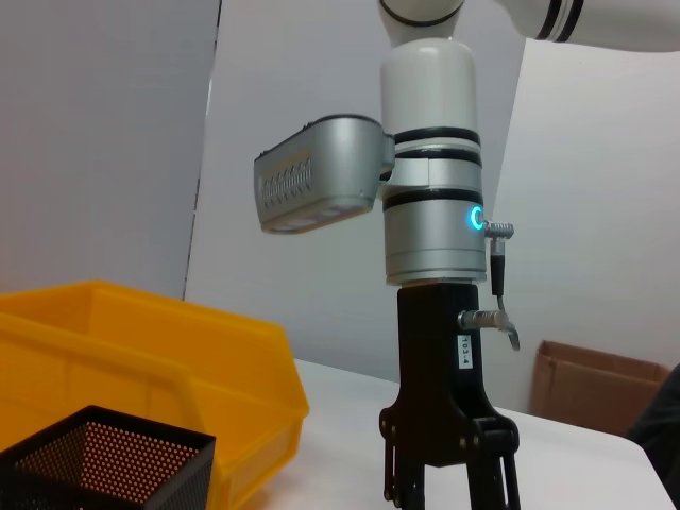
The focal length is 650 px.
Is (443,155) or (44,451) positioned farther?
(443,155)

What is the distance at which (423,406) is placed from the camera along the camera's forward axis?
1.172 ft

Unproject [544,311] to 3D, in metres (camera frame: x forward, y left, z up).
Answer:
(2.481, -0.806, -0.205)

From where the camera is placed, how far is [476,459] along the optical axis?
33.3 centimetres

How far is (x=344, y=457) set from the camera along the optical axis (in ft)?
1.88

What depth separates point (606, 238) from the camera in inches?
94.83

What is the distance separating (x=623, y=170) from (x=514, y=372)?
0.85 metres

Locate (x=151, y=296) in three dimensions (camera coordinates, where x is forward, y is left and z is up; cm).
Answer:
(55.2, 15.4, -3.3)

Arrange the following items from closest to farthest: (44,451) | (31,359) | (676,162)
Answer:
(44,451) → (31,359) → (676,162)

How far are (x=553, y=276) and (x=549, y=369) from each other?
37.3 cm

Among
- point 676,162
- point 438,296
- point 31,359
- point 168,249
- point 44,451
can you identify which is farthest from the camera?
point 676,162

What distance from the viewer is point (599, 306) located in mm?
2456

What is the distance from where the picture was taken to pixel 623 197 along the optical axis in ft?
7.78

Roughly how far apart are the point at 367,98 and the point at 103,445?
0.63 m

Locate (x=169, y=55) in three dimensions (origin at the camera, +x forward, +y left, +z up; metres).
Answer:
(0.759, 0.190, 0.236)

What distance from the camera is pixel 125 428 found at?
332 millimetres

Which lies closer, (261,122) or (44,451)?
(44,451)

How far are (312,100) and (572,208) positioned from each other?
70.00 inches

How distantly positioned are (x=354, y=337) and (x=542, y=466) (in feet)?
1.11

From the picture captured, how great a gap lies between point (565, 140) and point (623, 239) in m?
0.43

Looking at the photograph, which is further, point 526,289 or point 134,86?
point 526,289

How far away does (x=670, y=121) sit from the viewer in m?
2.30

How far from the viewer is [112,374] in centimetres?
41.1
